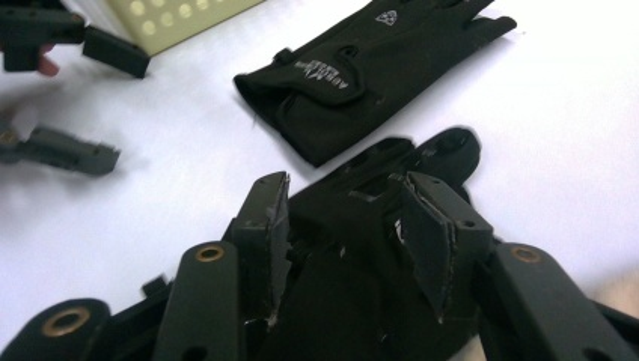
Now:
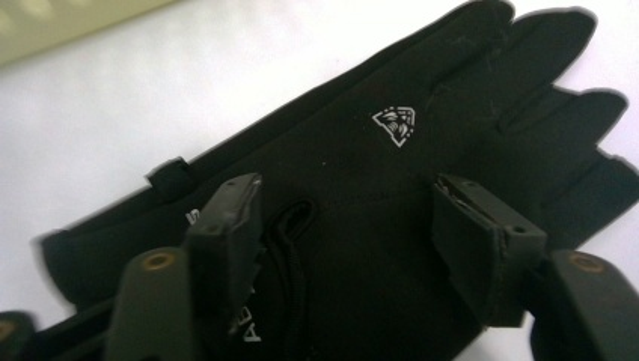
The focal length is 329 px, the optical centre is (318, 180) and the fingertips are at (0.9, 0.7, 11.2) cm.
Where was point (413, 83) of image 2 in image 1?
[392, 1]
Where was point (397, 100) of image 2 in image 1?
[386, 8]
